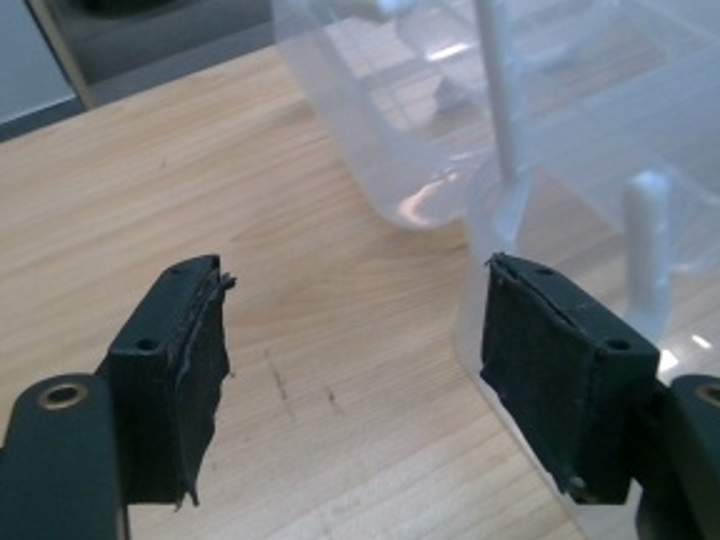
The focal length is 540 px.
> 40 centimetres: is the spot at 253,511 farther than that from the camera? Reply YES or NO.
NO.
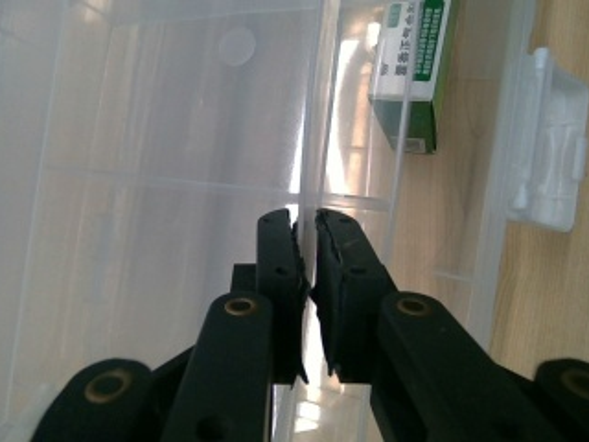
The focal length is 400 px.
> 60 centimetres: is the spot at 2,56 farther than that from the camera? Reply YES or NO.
NO.
